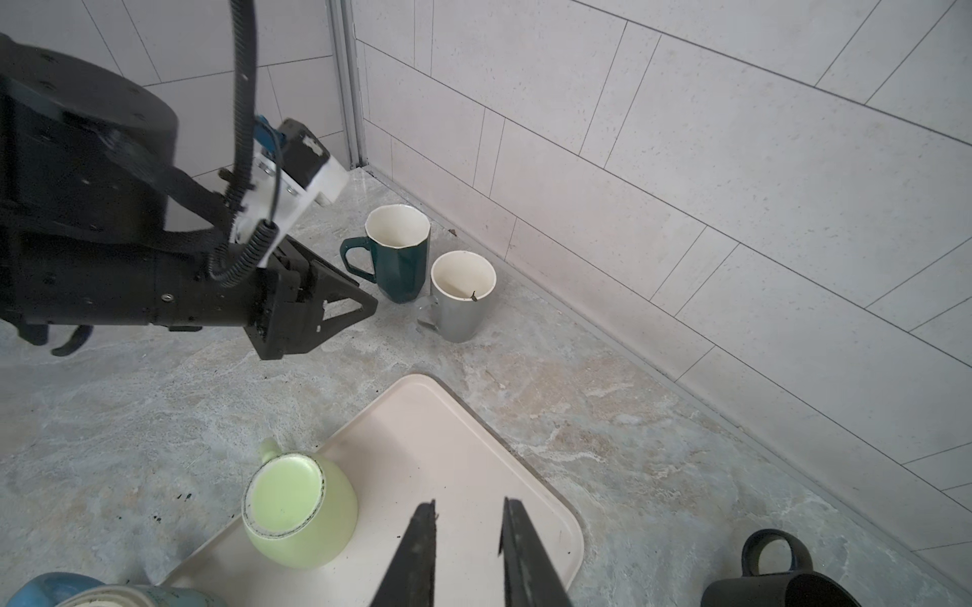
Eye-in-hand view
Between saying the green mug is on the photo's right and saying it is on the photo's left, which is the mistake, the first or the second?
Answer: The first
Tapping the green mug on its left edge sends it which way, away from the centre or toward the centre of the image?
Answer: Toward the centre
